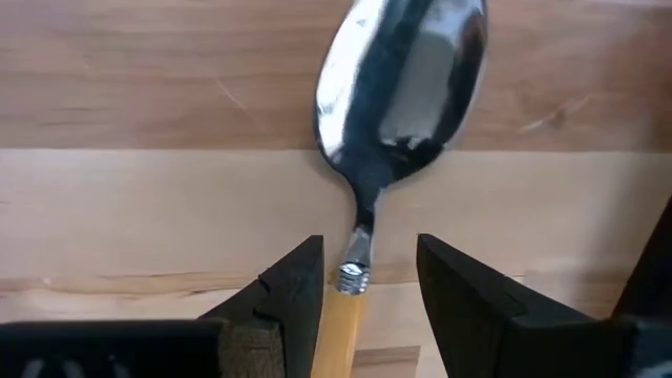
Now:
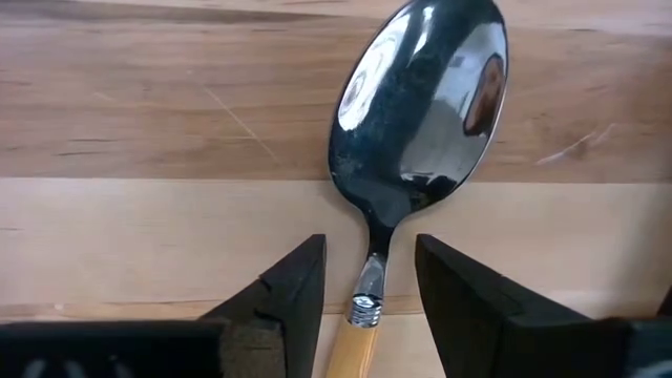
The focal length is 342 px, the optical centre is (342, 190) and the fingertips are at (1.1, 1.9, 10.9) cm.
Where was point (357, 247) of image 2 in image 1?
[344, 216]
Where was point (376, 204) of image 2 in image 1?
[362, 172]
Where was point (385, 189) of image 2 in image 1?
[370, 156]
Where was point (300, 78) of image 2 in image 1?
[284, 45]
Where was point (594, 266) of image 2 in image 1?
[572, 233]
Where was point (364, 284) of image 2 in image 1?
[352, 254]
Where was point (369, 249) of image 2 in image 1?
[356, 218]
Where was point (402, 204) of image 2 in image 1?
[387, 170]
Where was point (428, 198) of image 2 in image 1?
[413, 165]
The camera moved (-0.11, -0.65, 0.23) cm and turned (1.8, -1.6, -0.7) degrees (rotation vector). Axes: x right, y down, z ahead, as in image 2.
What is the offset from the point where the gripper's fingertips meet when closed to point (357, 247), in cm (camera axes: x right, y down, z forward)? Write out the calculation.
Match in image 1: (344, 216)
Lens distortion: small
Corrected for the turn = (344, 216) rotated by (-1.8, 1.6, 0.7) degrees = (353, 227)
Parallax in y = 227 - 247 = -20 px
Pixels from centre = 227 - 190 = 37 px
Depth = (focal length · move down - pixels from centre · move ahead) / parallax = (342 · (-0.65) - 37 · 0.23) / (-20) = (-222.3 - 8.51) / (-20) = -230.81 / (-20) = 11.5 cm
Right of the camera = (x - centre x) · depth / focal length = (357 - 342) · 11.5 / 342 = 0.5 cm
Down from the camera = (y - centre y) · depth / focal length = (247 - 190) · 11.5 / 342 = 1.9 cm
Offset = (right, down, depth) - fingertips = (0.5, 1.9, 11.5) - (1.1, 1.9, 10.9) = (-0.6, 0.0, 0.6) cm
Between the fingers? maybe
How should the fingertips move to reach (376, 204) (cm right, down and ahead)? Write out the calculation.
Match in image 1: (362, 172)
Lens distortion: small
Corrected for the turn = (362, 172) rotated by (-1.8, 1.6, 0.7) degrees = (372, 183)
Parallax in y = 183 - 204 = -21 px
Pixels from centre = 183 - 190 = -7 px
Depth = (focal length · move down - pixels from centre · move ahead) / parallax = (342 · (-0.65) - (-7) · 0.23) / (-21) = (-222.3 - (-1.61)) / (-21) = -220.69 / (-21) = 10.5 cm
Right of the camera = (x - centre x) · depth / focal length = (376 - 342) · 10.5 / 342 = 1.0 cm
Down from the camera = (y - centre y) · depth / focal length = (204 - 190) · 10.5 / 342 = 0.4 cm
Offset = (right, down, depth) - fingertips = (1.0, 0.4, 10.5) - (1.1, 1.9, 10.9) = (-0.1, -1.5, -0.4) cm
Between the fingers? maybe
